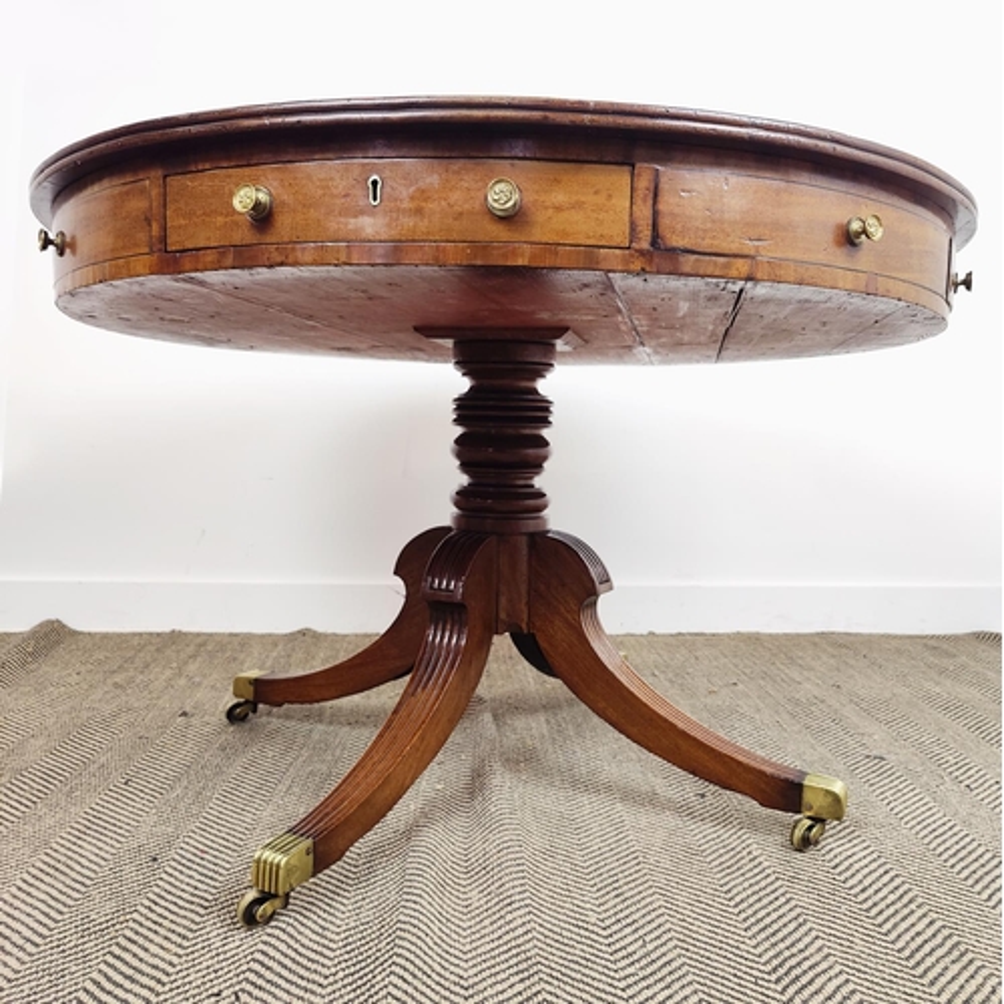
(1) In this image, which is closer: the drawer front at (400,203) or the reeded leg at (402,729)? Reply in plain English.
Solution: Looking at the drawer front at (400,203) and the reeded leg at (402,729), what sits nearer the lens is the drawer front.
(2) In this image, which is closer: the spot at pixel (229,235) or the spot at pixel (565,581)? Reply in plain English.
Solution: Looking at the spot at pixel (229,235) and the spot at pixel (565,581), what sits nearer the lens is the spot at pixel (229,235).
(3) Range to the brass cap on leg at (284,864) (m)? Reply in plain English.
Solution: The brass cap on leg at (284,864) has a depth from the camera of 1.34 metres.
